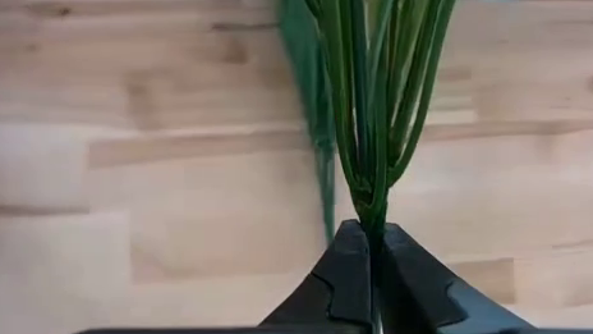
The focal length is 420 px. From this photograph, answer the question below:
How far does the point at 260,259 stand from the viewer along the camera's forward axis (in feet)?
0.855

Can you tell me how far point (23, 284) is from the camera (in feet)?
0.833

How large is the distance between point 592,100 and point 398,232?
0.271 metres

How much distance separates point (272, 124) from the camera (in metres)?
0.267

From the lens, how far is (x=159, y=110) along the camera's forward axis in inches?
10.42

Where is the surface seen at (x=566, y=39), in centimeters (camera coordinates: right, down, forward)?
(19.6, -9.3, 28.1)

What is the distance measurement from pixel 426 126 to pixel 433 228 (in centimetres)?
6.8

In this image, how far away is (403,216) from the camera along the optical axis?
267 mm

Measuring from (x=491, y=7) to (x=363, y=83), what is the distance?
241 mm

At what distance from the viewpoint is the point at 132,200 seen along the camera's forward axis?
0.260 meters

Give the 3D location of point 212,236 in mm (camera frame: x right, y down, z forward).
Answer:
(-51, 43, 260)

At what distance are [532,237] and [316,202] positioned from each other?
0.152 metres

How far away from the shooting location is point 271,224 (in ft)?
0.861

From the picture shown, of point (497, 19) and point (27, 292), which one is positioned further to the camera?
point (497, 19)

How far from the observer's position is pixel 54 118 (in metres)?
0.261

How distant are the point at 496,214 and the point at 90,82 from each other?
0.274m

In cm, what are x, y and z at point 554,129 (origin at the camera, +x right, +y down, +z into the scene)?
(18.2, -2.6, 27.6)

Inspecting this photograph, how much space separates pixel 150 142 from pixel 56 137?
0.053m

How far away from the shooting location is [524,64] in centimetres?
27.8
